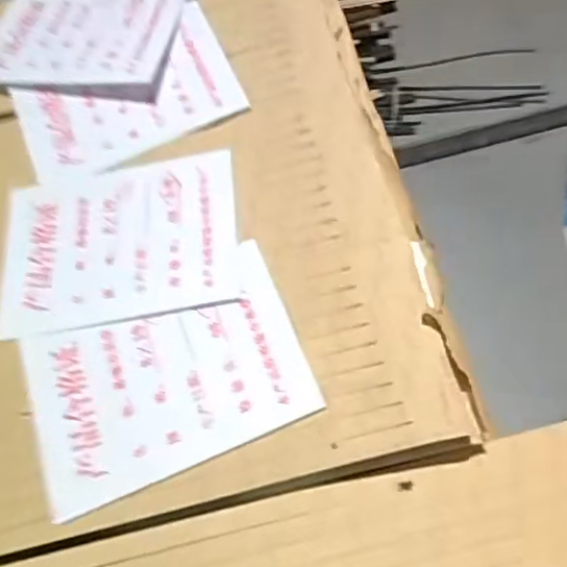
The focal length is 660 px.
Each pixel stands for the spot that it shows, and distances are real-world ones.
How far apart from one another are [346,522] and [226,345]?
0.08 meters

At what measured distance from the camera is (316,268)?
0.27 meters

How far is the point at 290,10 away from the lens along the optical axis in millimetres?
334

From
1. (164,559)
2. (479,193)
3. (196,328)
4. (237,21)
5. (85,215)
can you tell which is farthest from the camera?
(479,193)

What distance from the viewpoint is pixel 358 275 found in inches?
10.33

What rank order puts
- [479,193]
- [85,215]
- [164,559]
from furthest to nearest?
[479,193], [85,215], [164,559]

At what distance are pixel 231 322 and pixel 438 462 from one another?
0.09m

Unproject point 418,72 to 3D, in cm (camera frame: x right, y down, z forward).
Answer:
(32.3, -50.5, 155.9)

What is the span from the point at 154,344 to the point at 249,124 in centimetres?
11.2

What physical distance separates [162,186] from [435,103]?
1.33 meters

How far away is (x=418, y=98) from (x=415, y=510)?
4.597 feet

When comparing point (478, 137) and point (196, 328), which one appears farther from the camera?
point (478, 137)

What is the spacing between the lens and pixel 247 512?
0.24 metres

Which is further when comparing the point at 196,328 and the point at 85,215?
the point at 85,215

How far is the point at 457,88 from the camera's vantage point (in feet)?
5.03

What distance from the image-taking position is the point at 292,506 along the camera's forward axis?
9.57 inches

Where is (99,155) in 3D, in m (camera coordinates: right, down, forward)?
(-0.087, -0.061, 0.310)

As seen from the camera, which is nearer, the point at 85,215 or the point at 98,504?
the point at 98,504

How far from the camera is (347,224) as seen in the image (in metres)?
0.28

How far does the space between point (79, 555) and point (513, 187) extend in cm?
133.9

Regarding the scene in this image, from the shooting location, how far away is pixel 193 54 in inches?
12.80

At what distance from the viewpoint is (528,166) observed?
142.0cm

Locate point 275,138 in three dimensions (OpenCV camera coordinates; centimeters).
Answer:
(-0.4, -6.6, 29.9)
